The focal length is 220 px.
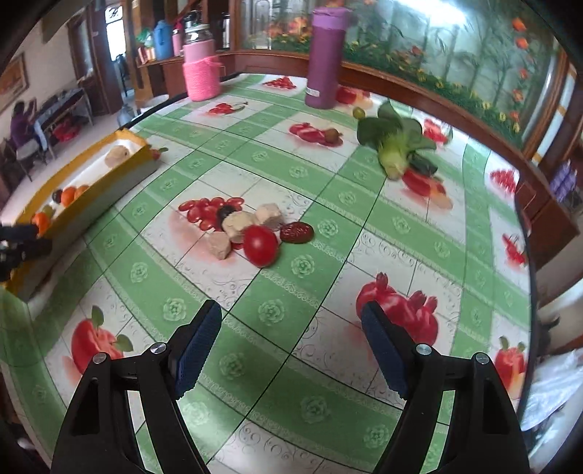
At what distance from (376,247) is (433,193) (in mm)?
153

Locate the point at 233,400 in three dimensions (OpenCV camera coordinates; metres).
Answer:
(-0.041, 0.113, 0.129)

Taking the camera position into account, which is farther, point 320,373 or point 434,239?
point 434,239

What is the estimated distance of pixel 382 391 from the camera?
0.14m

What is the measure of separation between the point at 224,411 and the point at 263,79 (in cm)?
66.4

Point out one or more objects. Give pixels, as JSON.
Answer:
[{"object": "person seated", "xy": [20, 125]}]

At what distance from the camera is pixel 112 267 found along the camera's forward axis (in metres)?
0.18

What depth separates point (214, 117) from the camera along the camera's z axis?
349mm

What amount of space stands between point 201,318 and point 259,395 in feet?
0.29

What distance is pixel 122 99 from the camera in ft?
8.11

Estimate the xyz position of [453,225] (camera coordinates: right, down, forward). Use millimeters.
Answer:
(215, -23, 236)

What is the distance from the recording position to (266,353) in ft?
0.50

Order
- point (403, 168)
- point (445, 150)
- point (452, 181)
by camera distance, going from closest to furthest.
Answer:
1. point (403, 168)
2. point (452, 181)
3. point (445, 150)

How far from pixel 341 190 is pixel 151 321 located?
0.24 m

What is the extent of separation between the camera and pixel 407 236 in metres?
0.22

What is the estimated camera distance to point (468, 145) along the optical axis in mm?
321

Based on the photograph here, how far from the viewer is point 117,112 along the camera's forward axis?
226.2cm

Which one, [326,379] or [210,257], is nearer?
[326,379]
